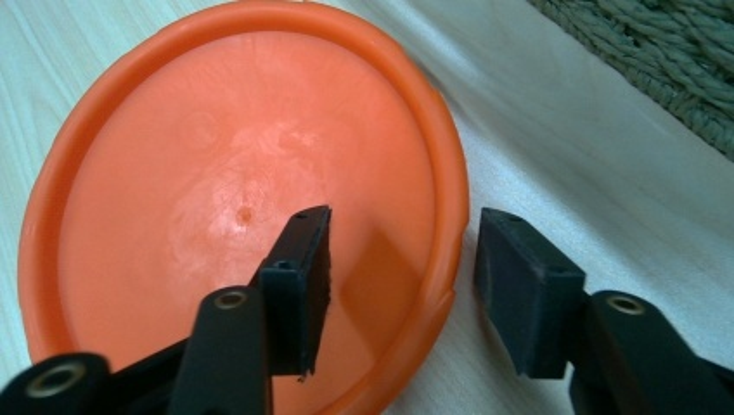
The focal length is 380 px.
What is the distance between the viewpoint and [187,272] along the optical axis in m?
0.127

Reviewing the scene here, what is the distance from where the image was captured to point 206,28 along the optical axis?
0.132m

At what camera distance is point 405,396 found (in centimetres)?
11.0

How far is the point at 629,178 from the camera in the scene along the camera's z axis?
10.9 centimetres

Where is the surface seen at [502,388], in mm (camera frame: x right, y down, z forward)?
(38, 51, 104)

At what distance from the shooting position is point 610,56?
4.51 inches

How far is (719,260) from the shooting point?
99mm

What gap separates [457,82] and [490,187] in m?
0.039

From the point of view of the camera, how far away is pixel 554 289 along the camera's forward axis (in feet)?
0.213

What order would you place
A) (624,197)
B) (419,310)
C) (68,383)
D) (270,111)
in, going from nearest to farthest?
(68,383), (419,310), (624,197), (270,111)

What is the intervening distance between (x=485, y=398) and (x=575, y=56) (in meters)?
0.110

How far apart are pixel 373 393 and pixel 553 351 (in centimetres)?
3.9

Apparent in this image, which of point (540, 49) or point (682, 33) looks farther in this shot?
point (540, 49)

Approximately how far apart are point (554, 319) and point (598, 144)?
0.233 ft

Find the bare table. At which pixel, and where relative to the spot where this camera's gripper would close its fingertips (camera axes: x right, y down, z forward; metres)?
(606, 173), offset (0.062, -0.017, -0.001)

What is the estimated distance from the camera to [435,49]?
13.4 centimetres

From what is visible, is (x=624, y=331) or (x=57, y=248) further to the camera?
(x=57, y=248)

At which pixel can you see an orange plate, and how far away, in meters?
(241, 199), 0.130 meters

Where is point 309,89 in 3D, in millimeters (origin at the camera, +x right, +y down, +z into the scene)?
(-20, -40, 128)
